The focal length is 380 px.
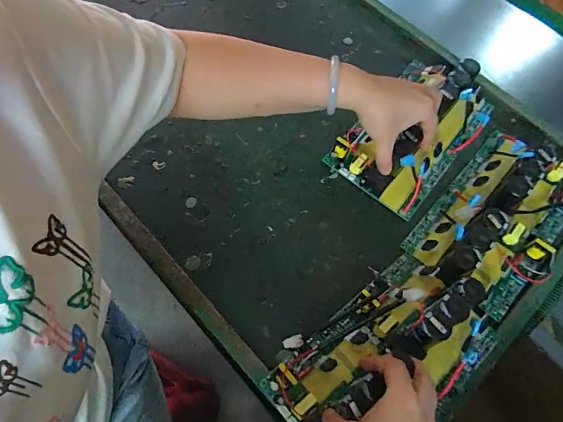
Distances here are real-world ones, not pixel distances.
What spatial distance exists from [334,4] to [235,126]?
0.299 meters

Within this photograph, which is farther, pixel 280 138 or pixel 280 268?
pixel 280 138

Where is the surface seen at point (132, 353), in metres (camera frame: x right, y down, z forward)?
(-0.192, 0.184, 0.490)

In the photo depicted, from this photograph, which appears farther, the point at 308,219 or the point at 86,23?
the point at 308,219

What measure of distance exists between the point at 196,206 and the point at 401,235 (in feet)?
0.873

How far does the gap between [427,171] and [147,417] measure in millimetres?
479

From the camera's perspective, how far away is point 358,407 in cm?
33.9

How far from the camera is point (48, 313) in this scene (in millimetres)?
226

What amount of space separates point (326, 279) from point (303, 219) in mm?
84

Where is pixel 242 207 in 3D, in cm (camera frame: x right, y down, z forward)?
(-5.2, -0.4, 49.6)

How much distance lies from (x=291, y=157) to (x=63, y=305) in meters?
0.354

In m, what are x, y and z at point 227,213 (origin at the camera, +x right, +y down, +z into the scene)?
(-0.070, 0.003, 0.492)

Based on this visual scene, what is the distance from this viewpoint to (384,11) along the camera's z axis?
64.7 centimetres

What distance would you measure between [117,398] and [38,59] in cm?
38.1

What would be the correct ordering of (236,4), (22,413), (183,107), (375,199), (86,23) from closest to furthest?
(22,413) → (86,23) → (183,107) → (375,199) → (236,4)

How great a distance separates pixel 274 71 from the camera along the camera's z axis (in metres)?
0.397

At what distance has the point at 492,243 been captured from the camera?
1.440 feet

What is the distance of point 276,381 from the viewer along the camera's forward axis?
1.249 ft

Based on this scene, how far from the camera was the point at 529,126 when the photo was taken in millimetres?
567

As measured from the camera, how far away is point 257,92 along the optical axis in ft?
1.296

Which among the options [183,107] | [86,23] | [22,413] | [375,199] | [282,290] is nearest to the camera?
[22,413]

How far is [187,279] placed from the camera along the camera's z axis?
1.469 ft

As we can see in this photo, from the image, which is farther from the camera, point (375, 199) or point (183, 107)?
point (375, 199)
